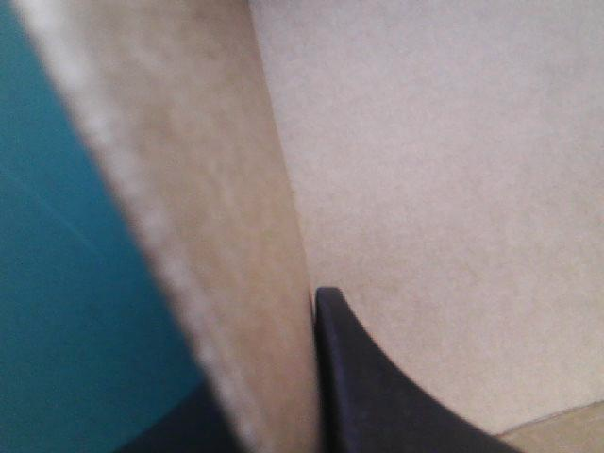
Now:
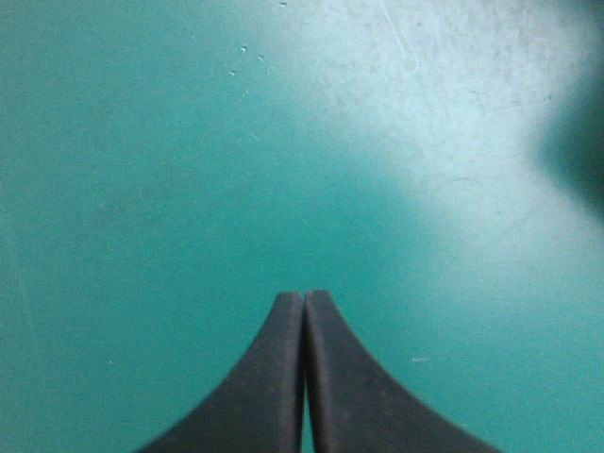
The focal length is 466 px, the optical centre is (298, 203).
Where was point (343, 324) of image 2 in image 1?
on the gripper
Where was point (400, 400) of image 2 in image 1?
on the gripper
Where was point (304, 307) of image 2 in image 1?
on the gripper
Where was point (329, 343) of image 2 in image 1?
on the gripper
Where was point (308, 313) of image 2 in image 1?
on the gripper
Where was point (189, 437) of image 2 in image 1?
on the gripper
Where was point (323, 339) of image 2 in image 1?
on the gripper
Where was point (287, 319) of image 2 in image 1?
on the gripper
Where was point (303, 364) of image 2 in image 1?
on the gripper
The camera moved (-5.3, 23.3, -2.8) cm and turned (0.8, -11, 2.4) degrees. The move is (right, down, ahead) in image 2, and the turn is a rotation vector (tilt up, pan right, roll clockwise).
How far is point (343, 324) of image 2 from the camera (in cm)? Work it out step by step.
Same point in image 1: it moves with the camera, so can't triangulate
Depth by eye ≈ 9.7 cm
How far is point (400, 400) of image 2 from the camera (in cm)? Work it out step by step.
Same point in image 1: it moves with the camera, so can't triangulate
Depth by eye ≈ 7.1 cm
